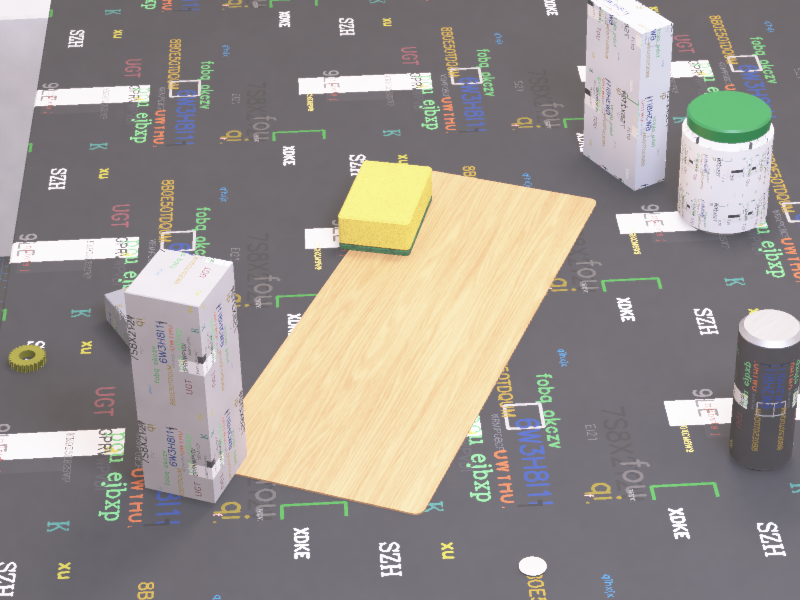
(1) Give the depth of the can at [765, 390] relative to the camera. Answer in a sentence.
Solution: I'd say 1.83 meters.
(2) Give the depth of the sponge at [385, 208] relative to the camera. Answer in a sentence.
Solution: I'd say 2.16 meters.
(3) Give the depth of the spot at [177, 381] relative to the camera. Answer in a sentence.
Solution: I'd say 1.79 meters.
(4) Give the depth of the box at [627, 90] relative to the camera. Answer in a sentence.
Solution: I'd say 2.20 meters.
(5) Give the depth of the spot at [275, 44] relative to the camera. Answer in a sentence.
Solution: I'd say 2.52 meters.
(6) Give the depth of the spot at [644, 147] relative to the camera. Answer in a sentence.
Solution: I'd say 2.23 meters.
